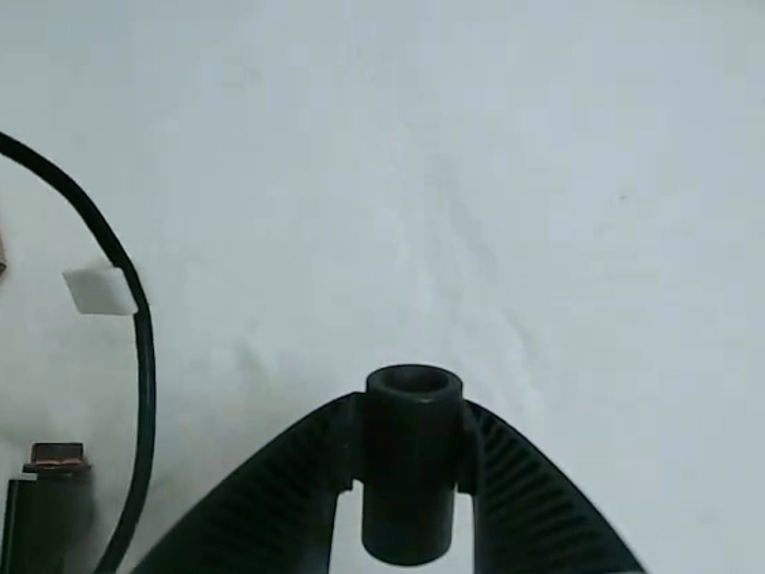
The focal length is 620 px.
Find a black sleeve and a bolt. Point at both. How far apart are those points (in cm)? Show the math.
Black sleeve: at (412, 471), depth ≈ 12.1 cm
Bolt: at (51, 471), depth ≈ 19.3 cm
Gap in the image plane ≈ 11.4 cm
Depth gap = 19.3 - 12.1 = 7.2 cm
Distance = √(gap in the image plane² + depth gap²) = √(11.4² + 7.2²) = 13.5 cm
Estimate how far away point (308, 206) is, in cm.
21.3
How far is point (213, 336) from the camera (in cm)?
20.7
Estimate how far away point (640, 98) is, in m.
0.21
